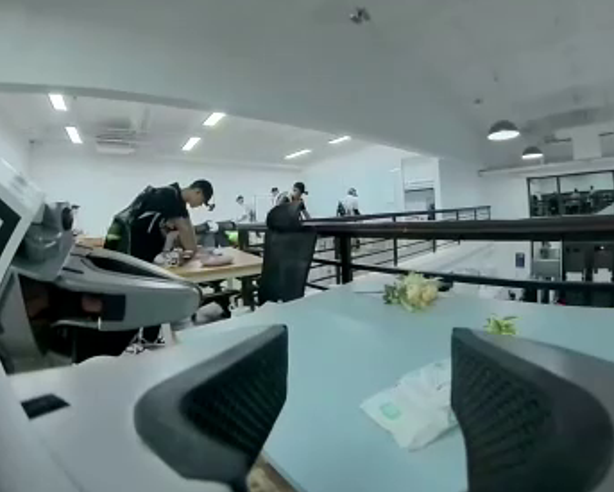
For this image, determine the depth of the pack seen at (409,407). Use a full sentence.
Answer: The pack seen at (409,407) has a depth from the camera of 35 centimeters.
More than 200 centimeters between the camera and the spot at (394,129)? (yes/no)
Answer: yes
Of the spot at (503,101) and the spot at (349,54), which one is farther from the camera? Use a full sentence.
Answer: From the camera's viewpoint, the farther of the spot at (349,54) and the spot at (503,101) is the spot at (503,101).
